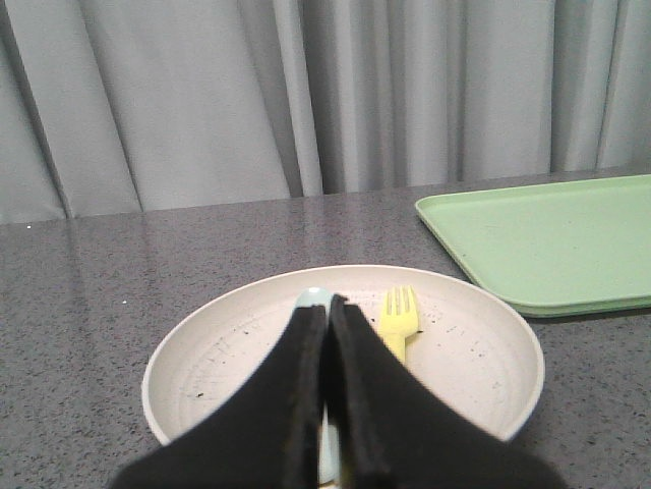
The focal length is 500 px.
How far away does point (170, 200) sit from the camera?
64.6cm

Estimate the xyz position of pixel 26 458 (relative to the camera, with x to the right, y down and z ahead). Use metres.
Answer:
(-0.142, 0.112, 0.238)

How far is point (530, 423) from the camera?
23.5cm

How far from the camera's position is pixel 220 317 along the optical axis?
1.047 ft

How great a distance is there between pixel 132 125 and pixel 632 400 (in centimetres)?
56.9

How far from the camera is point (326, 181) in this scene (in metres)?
0.67

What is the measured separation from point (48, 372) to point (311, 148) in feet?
1.31

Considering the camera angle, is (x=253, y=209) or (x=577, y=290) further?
(x=253, y=209)

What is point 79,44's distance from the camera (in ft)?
1.86

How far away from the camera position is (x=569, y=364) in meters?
0.27

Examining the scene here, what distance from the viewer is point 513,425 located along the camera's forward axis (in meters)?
0.20

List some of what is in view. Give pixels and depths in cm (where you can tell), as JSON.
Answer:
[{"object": "pale blue spoon", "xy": [310, 296]}, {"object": "green tray", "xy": [549, 239], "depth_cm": 43.6}, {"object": "yellow fork", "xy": [399, 313], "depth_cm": 32.1}, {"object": "off-white plate", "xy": [476, 360], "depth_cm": 27.7}]

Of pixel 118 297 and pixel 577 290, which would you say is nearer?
pixel 577 290

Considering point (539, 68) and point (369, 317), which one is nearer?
point (369, 317)

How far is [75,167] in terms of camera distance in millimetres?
617

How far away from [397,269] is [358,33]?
13.78 inches

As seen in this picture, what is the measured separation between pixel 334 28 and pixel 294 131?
13.0 centimetres

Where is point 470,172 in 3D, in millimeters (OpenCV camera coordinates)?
(196, -67, 680)
